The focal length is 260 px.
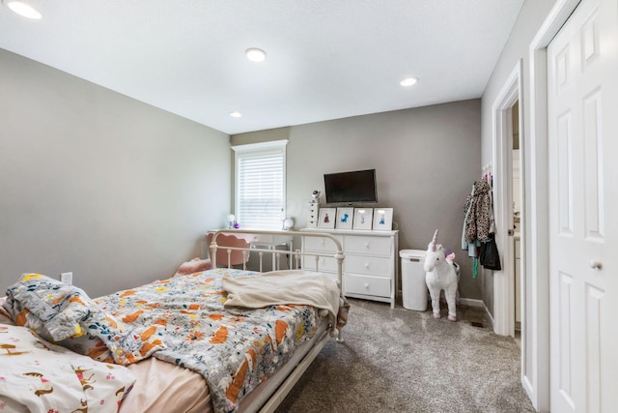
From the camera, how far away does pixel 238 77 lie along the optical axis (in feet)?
8.61

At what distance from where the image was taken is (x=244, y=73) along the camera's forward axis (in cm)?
255

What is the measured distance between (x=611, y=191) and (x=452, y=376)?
145 centimetres

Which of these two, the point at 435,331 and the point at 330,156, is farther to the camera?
the point at 330,156

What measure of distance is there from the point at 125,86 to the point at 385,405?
12.0 feet

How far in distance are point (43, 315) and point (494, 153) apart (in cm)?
311

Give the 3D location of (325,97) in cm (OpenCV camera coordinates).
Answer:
(20, -128, 308)

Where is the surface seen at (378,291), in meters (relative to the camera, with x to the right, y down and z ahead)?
(0.82, 1.00, 3.11)

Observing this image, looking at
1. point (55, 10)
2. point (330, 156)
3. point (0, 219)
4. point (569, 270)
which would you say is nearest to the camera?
point (569, 270)

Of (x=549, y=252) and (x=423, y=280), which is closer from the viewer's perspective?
(x=549, y=252)

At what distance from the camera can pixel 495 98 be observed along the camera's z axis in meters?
2.36

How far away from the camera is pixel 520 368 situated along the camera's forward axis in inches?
70.6

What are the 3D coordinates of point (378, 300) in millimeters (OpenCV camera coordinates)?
(825, 1119, 3146)

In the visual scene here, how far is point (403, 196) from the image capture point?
346 centimetres

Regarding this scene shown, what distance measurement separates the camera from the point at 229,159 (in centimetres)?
457

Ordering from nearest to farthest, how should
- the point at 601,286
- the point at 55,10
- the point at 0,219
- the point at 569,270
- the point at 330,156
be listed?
the point at 601,286, the point at 569,270, the point at 55,10, the point at 0,219, the point at 330,156

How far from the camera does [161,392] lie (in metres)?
0.84

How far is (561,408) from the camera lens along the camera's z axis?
1.30m

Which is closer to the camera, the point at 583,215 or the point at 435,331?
the point at 583,215

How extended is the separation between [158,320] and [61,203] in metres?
2.07

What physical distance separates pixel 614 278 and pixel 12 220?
3.84 metres

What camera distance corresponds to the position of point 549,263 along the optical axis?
1.42m

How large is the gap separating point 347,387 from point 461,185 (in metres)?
2.61
